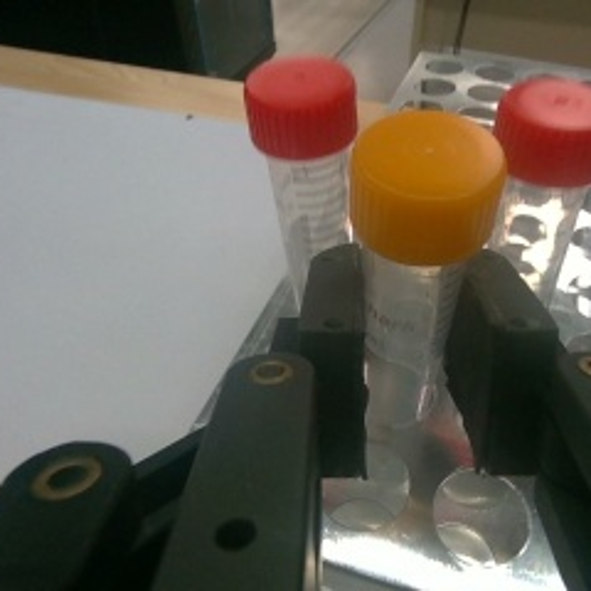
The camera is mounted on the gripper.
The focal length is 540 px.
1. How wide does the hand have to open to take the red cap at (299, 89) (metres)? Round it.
0.02 m
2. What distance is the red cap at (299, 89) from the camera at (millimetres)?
96 mm
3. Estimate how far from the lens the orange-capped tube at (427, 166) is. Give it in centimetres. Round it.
6 cm
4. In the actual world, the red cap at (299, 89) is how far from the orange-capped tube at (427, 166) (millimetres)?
45 mm
